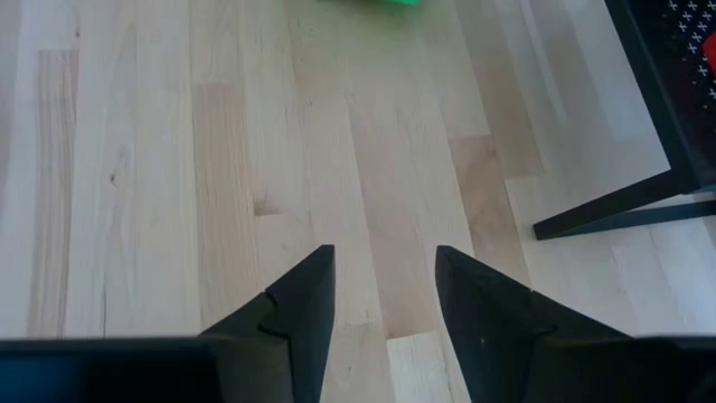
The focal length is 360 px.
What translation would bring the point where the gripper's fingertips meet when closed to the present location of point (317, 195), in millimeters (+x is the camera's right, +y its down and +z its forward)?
(-45, -23, 210)

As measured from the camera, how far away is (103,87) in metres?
0.318

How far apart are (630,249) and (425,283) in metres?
0.213

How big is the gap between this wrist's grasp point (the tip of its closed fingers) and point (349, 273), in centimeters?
20.1

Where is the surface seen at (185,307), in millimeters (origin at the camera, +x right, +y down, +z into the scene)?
(-132, 82, 279)

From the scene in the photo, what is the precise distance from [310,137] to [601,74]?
1.115 ft

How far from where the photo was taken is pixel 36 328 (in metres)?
0.261

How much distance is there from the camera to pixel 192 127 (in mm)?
320

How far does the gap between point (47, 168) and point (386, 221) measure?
282mm

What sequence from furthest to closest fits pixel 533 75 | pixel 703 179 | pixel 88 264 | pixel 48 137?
pixel 533 75, pixel 48 137, pixel 88 264, pixel 703 179

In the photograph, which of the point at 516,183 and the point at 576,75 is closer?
the point at 516,183

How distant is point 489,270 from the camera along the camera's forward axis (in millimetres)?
87

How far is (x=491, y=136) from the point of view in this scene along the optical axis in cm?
36.4

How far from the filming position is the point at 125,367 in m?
0.035

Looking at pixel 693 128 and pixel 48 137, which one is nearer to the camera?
pixel 693 128

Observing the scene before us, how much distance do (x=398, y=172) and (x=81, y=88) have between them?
290 mm

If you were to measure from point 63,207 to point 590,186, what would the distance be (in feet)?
1.561

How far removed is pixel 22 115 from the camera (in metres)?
0.301

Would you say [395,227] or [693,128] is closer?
[693,128]

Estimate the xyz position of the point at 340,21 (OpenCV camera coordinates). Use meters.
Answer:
(-0.016, -0.185, 0.375)

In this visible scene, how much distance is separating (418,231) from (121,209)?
0.249m

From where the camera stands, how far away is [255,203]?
12.19 inches

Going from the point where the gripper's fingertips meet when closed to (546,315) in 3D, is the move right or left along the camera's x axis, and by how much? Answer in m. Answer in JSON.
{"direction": "right", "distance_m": 0.024}

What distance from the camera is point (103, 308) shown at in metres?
0.270

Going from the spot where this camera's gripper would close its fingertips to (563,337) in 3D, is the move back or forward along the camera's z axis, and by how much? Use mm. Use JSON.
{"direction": "back", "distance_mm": 52}

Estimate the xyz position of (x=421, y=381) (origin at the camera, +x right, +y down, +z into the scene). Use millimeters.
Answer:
(52, 145, 290)

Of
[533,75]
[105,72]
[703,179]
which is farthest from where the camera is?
[533,75]
